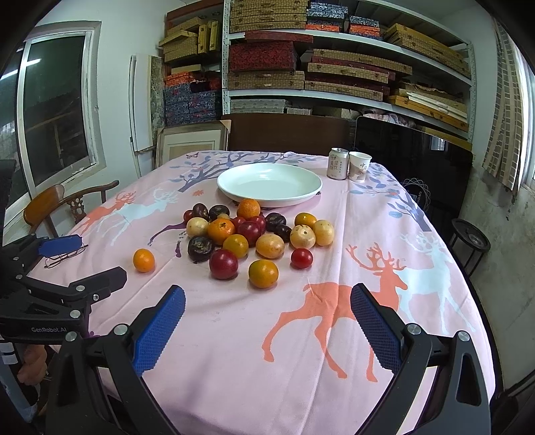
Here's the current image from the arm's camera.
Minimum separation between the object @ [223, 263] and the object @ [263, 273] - 2 cm
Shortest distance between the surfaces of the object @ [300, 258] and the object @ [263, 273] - 4 cm
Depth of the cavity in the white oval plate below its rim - 3 cm
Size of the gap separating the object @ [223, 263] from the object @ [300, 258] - 8 cm
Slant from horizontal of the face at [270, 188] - 1 deg
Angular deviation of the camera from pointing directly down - 60 deg
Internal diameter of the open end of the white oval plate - 24 cm
